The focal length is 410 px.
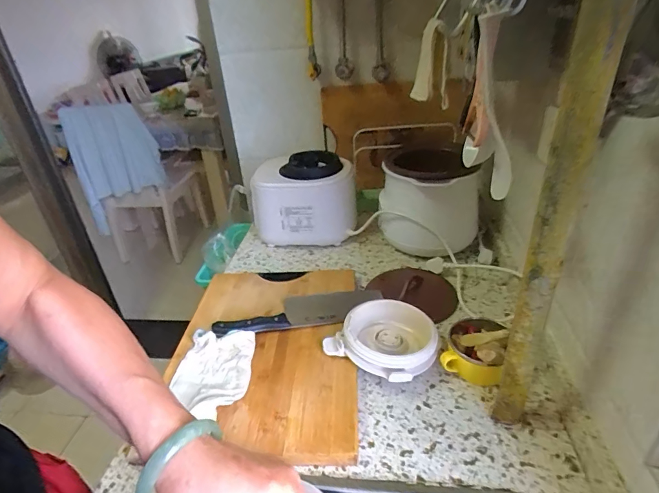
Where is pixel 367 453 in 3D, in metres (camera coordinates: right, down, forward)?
(0.048, 0.260, 0.517)

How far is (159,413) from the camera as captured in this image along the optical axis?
0.286 metres

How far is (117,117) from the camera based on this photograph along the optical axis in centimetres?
205.6

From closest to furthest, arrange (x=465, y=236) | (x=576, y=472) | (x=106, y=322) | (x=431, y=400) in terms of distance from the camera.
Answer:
(x=106, y=322) < (x=576, y=472) < (x=431, y=400) < (x=465, y=236)

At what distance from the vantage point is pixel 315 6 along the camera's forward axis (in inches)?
37.77

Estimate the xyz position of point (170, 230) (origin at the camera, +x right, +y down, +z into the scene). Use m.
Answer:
(-0.915, -0.091, 2.372)

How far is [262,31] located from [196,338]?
78.8 cm

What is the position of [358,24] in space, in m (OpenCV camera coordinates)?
(0.073, -0.549, 1.017)

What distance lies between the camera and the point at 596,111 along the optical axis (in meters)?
0.309

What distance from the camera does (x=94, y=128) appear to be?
81.03 inches

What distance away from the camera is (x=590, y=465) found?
464 mm

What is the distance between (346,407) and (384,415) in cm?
5.9

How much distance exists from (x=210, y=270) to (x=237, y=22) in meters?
0.626

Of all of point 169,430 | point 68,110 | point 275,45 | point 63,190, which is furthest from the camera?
point 68,110

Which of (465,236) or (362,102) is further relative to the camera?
(362,102)

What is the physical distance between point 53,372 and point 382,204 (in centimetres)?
66.0

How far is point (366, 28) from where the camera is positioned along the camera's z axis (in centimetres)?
99.4

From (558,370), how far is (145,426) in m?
0.526

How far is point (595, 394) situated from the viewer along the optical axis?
480 mm

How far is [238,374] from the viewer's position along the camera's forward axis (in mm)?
613

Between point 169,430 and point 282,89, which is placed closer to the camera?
point 169,430

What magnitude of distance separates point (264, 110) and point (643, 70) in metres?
0.964

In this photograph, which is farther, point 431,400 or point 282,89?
point 282,89
